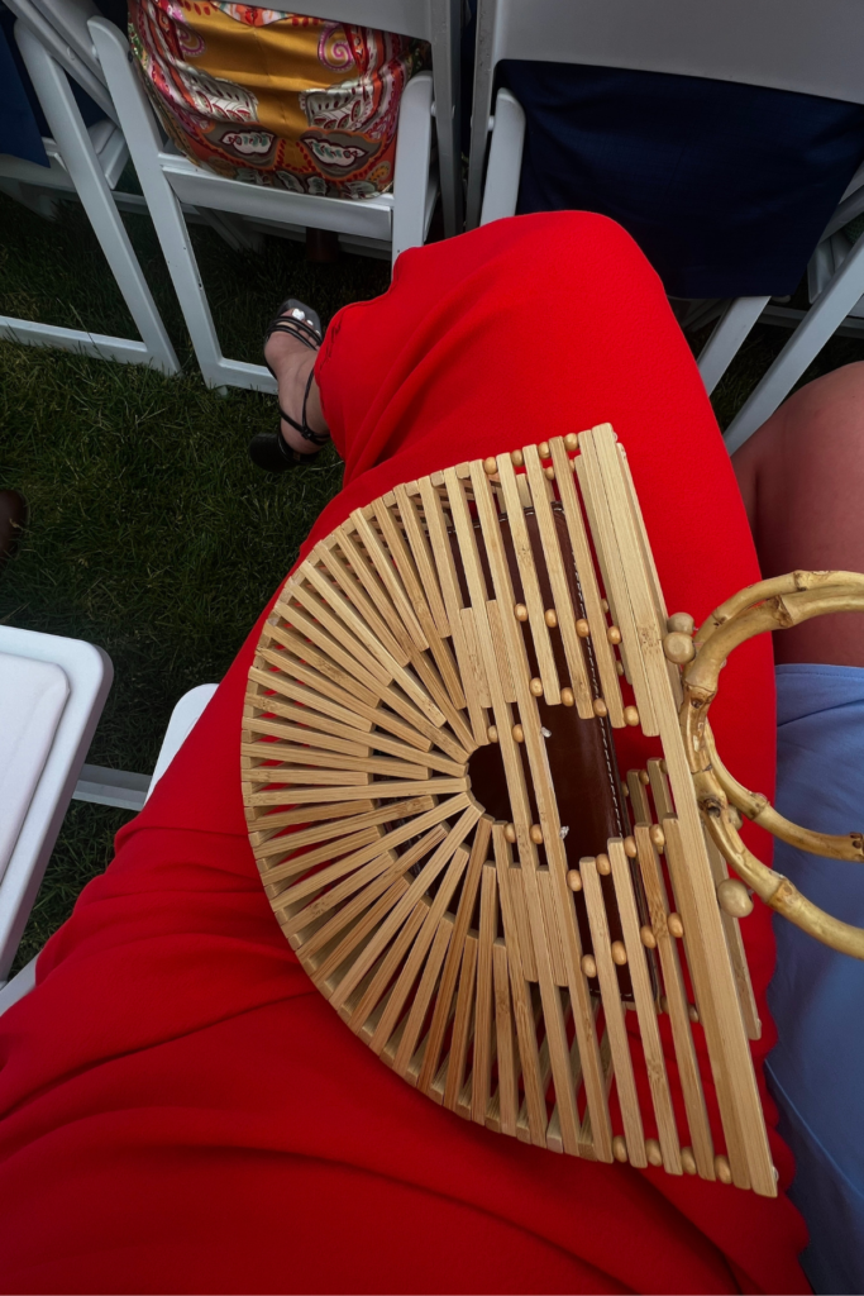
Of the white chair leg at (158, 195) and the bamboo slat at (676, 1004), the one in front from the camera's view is the bamboo slat.
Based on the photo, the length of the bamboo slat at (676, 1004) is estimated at 0.155 meters.
